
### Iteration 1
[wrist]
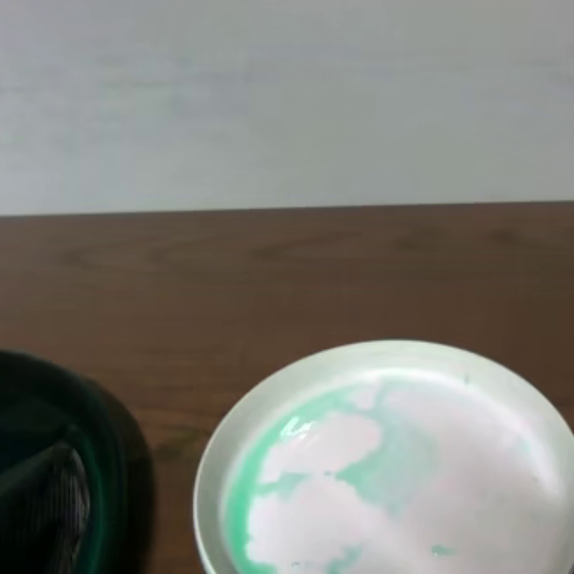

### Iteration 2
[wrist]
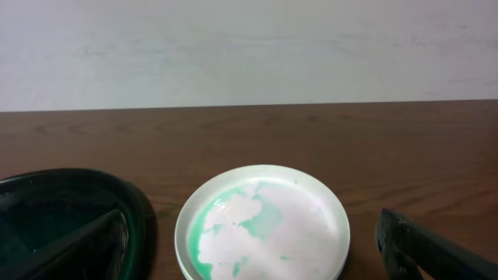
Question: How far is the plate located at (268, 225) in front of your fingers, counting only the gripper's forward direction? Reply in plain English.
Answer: About 0.152 metres.

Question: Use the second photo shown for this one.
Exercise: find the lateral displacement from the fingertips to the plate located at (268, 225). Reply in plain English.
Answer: I'd say 0.024 metres right.

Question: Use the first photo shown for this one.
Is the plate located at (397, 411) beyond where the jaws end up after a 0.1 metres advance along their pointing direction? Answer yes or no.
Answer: Yes

